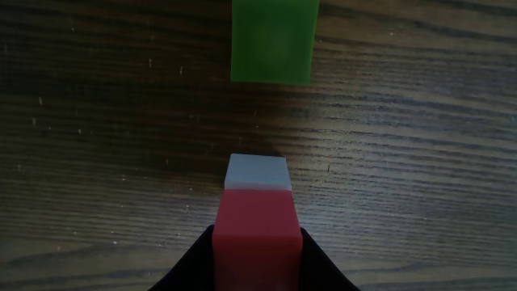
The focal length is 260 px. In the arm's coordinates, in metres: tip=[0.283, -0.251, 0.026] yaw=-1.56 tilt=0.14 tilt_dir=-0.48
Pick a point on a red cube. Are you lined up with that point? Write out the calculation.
Red cube: pixel (257, 218)
Where the gripper would land: (253, 243)
Offset right in the image: about 0.001 m
Offset up in the image: about 0.017 m
Image right, in the arm's axes = (cos(yaw), sin(yaw)) = (cos(-1.56), sin(-1.56)) = (0.011, -1.000)
Image up, in the arm's axes = (-sin(yaw), cos(yaw)) = (1.000, 0.011)
Move = offset right * image right + offset up * image up = 0.001 * (0.011, -1.000) + 0.017 * (1.000, 0.011) = (0.017, -0.001) m
Target = tip + move = (0.283, -0.251) + (0.017, -0.001) = (0.300, -0.252) m
Length of the move = sqrt(0.017^2 + (-0.001)^2) = 0.017 m
Lined up (within 0.02 m)? 0.017 < 0.02, so yes
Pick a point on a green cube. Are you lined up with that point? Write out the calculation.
Green cube: pixel (274, 40)
Where the gripper would land: (253, 243)
Offset right in the image: about 0.007 m
Offset up in the image: about 0.070 m
Image right, in the arm's axes = (cos(yaw), sin(yaw)) = (cos(-1.56), sin(-1.56)) = (0.011, -1.000)
Image up, in the arm's axes = (-sin(yaw), cos(yaw)) = (1.000, 0.011)
Move = offset right * image right + offset up * image up = 0.007 * (0.011, -1.000) + 0.070 * (1.000, 0.011) = (0.070, -0.006) m
Target = tip + move = (0.283, -0.251) + (0.070, -0.006) = (0.353, -0.257) m
Length of the move = sqrt(0.070^2 + (-0.006)^2) = 0.070 m
Lined up (within 0.02 m)? 0.070 >= 0.02, so no
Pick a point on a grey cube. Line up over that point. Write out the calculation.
Grey cube: pixel (257, 171)
Where the gripper would land: (253, 243)
Offset right in the image: about 0.002 m
Offset up in the image: about 0.019 m
Image right, in the arm's axes = (cos(yaw), sin(yaw)) = (cos(-1.56), sin(-1.56)) = (0.011, -1.000)
Image up, in the arm's axes = (-sin(yaw), cos(yaw)) = (1.000, 0.011)
Move = offset right * image right + offset up * image up = 0.002 * (0.011, -1.000) + 0.019 * (1.000, 0.011) = (0.019, -0.002) m
Target = tip + move = (0.283, -0.251) + (0.019, -0.002) = (0.302, -0.253) m
Length of the move = sqrt(0.019^2 + (-0.002)^2) = 0.019 m
Lined up to begin with (within 0.02 m)? 0.019 < 0.02, so yes
